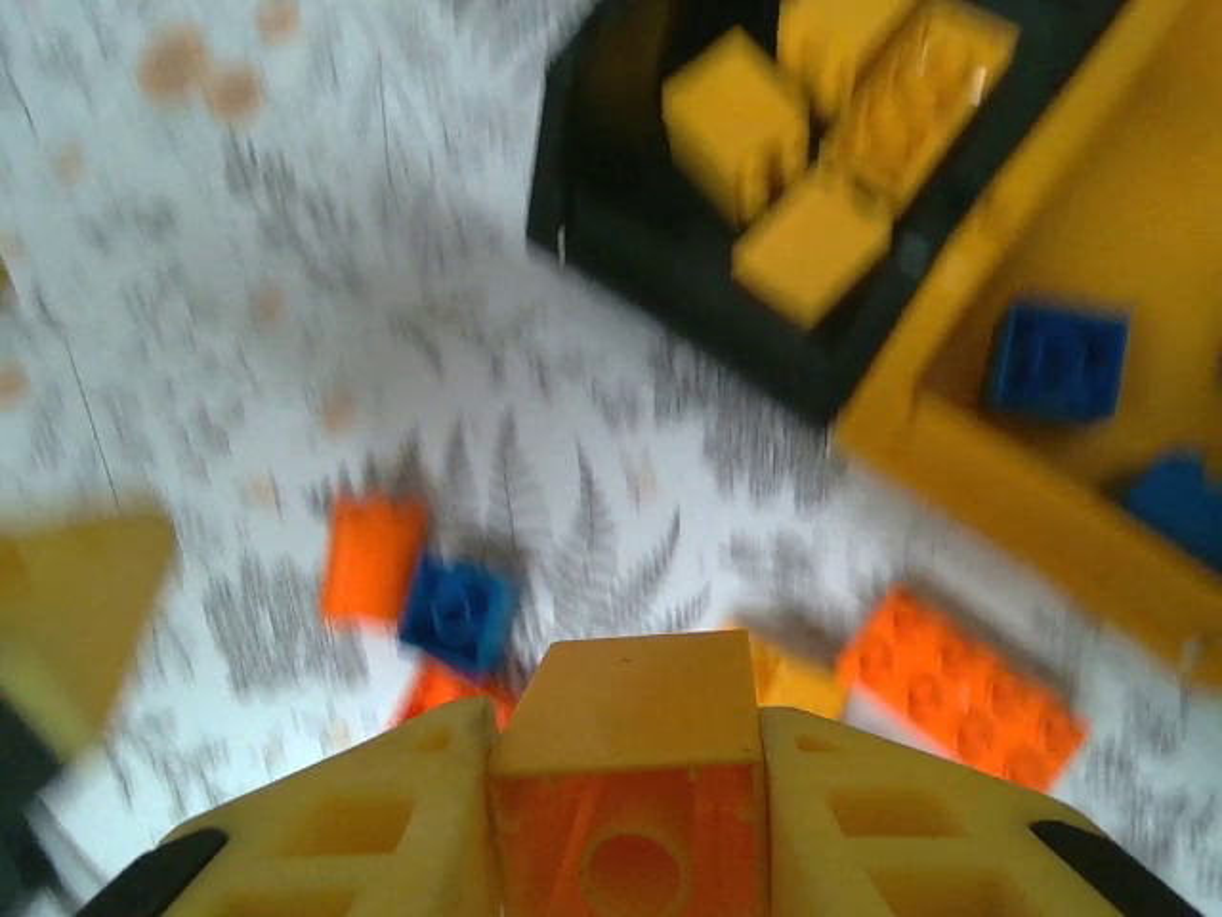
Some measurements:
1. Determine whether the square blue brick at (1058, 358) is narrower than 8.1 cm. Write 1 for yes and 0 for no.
1
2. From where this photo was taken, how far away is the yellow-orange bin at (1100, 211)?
23.8 cm.
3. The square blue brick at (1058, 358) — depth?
21.5 cm.
